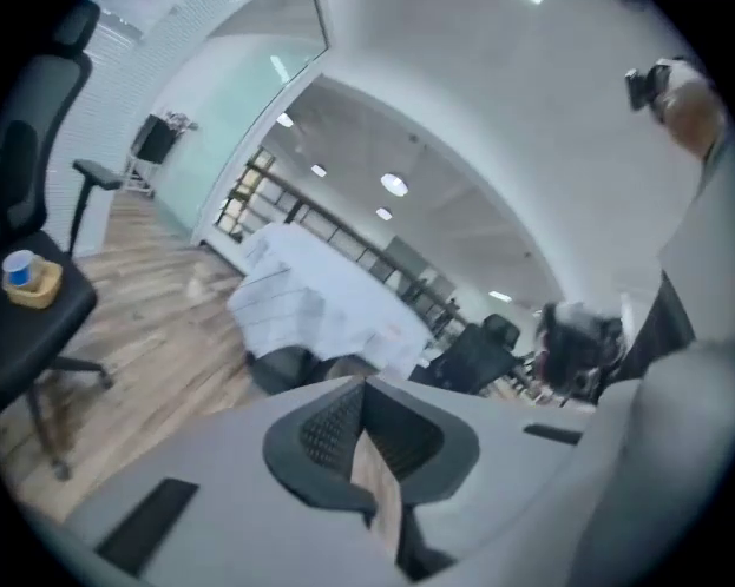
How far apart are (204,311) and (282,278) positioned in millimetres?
934

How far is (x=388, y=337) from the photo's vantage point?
21.73 inches

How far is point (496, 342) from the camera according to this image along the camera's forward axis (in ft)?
4.00

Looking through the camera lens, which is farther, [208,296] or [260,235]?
[208,296]

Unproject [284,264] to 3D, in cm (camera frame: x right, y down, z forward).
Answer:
(-24.4, -8.5, 49.0)

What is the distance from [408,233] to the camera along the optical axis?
6721mm

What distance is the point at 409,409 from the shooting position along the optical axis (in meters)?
0.07

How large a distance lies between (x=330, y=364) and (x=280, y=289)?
0.55m

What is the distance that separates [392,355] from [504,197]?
6.307ft

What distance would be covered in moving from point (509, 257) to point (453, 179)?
319.8 cm

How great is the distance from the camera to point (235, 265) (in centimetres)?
149.0

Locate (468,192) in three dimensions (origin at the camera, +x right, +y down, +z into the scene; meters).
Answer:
(2.630, -2.597, 3.851)

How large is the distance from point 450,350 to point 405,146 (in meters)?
4.64

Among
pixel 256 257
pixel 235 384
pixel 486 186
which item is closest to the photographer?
pixel 256 257

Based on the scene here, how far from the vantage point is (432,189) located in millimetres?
4812

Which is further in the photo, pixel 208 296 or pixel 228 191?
pixel 228 191

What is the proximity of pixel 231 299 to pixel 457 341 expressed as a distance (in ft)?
5.24

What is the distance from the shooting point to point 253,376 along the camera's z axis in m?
0.83

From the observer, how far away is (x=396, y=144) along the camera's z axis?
363.0cm

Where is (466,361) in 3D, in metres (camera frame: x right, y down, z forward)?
(0.807, 0.554, 1.290)

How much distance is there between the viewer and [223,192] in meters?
1.27

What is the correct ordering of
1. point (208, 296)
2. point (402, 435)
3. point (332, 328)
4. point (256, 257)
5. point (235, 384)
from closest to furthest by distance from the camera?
point (402, 435) < point (332, 328) < point (256, 257) < point (235, 384) < point (208, 296)

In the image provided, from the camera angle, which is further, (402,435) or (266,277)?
(266,277)
